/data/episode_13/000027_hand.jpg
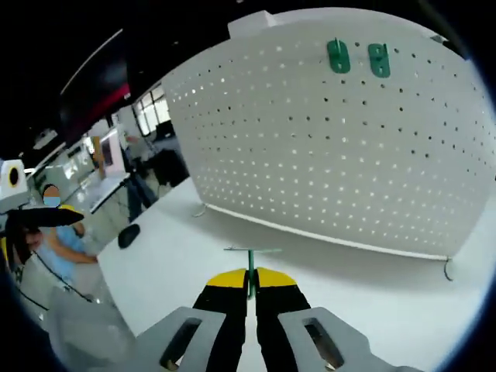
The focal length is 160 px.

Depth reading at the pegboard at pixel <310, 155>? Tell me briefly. Roughly 226 mm from the viewpoint.
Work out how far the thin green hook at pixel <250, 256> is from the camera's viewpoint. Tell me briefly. About 126 mm from the camera.
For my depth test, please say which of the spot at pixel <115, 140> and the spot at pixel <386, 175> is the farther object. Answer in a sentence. The spot at pixel <115, 140> is further.
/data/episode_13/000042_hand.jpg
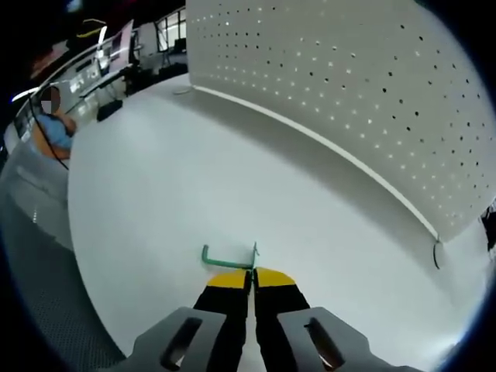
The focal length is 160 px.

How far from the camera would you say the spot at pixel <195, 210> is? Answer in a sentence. I'd estimate 159 mm.
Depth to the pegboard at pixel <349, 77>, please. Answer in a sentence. The pegboard at pixel <349, 77> sits about 145 mm away.
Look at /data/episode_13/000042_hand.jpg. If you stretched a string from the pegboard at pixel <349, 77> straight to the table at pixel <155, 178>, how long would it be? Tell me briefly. Looks like 281 mm.
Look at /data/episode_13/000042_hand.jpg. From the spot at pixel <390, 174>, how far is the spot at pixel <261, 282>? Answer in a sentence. It's about 238 mm.
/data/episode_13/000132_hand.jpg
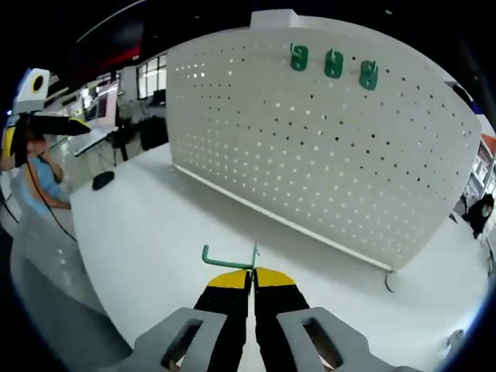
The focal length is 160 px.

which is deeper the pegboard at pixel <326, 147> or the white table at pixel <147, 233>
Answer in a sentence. The white table is more distant.
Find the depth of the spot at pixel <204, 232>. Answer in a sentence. It's about 309 mm away.
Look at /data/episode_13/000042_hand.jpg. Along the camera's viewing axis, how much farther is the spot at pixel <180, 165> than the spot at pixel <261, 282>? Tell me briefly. Something like 114 mm.
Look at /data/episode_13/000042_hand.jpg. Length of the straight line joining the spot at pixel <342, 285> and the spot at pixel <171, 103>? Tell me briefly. 451 mm
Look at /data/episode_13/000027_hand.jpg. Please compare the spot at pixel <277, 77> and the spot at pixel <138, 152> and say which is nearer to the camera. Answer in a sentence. The spot at pixel <277, 77> sits closer.
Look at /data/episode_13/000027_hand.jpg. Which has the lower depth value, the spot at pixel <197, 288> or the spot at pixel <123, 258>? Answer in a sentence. The spot at pixel <197, 288> sits closer.
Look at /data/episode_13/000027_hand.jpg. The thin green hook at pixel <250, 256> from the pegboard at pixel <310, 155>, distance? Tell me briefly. Roughly 169 mm in a straight line.
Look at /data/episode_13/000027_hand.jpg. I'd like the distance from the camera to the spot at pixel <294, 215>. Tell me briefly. About 311 mm from the camera.
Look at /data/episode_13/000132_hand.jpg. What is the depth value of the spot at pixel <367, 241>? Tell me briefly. 252 mm, roughly.
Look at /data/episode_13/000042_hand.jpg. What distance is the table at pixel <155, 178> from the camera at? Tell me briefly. Maybe 181 mm.
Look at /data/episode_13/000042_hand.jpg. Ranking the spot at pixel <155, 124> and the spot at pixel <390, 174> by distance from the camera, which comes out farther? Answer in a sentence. It would be the spot at pixel <155, 124>.
